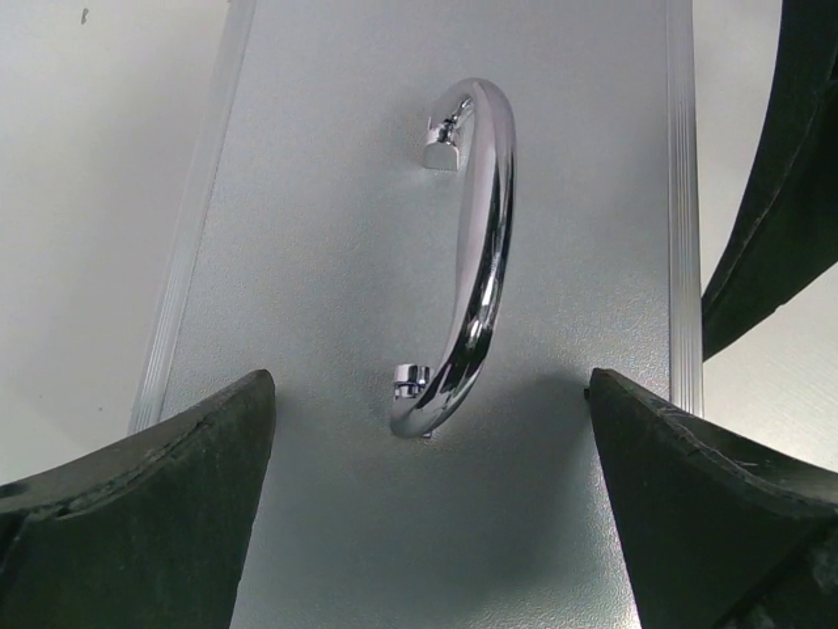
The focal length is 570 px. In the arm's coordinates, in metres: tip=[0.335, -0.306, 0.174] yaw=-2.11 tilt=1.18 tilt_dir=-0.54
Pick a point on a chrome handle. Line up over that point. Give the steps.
Chrome handle: at (430, 393)
Where the gripper would land: (432, 385)
Gap right in the image ≈ 0.000 m
Gap up in the image ≈ -0.007 m
Image right, in the arm's axes = (cos(yaw), sin(yaw)) = (cos(-2.11), sin(-2.11)) = (-0.513, -0.858)
Image up, in the arm's axes = (-sin(yaw), cos(yaw)) = (0.858, -0.513)
Move = gap right × image right + gap up × image up = 0.000 × (-0.513, -0.858) + (-0.007) × (0.858, -0.513) = (-0.006, 0.004) m
Goal = tip + move = (0.335, -0.306) + (-0.006, 0.004) = (0.329, -0.302) m
Distance to move = √((-0.006)² + 0.004²) = 0.007 m
Already lined up (within 0.02 m)? 0.007 < 0.02, so yes
